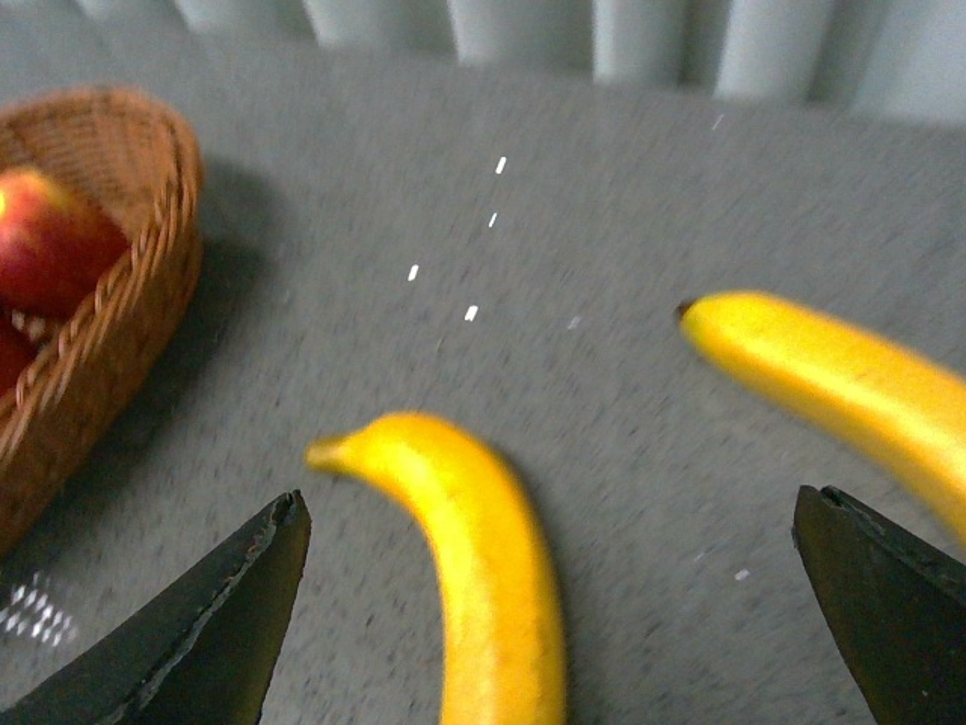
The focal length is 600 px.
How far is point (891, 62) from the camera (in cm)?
34.5
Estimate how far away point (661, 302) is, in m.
0.292
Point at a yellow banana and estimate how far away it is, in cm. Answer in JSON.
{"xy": [850, 381], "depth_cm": 21.6}
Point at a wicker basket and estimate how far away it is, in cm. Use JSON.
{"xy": [115, 144], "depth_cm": 37.7}
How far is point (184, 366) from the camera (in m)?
0.325
